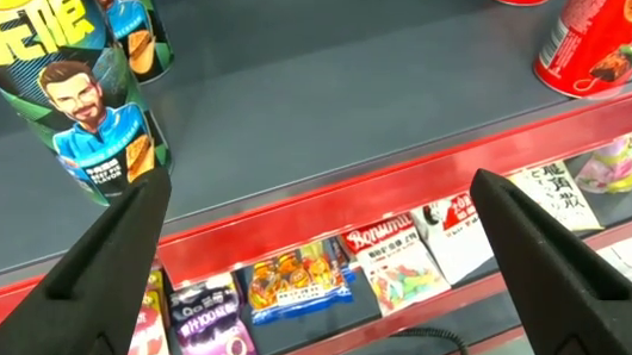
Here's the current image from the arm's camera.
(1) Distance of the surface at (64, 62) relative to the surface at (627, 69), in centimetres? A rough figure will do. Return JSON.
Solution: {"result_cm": 37}
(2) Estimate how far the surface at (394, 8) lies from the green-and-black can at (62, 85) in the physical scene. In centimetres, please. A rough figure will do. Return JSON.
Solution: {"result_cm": 33}
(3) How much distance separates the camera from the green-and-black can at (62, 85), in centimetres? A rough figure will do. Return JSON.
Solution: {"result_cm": 19}
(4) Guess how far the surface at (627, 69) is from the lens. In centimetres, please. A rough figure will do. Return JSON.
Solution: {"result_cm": 31}
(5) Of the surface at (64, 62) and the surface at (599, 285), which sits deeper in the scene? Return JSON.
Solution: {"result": "surface at (64, 62)"}
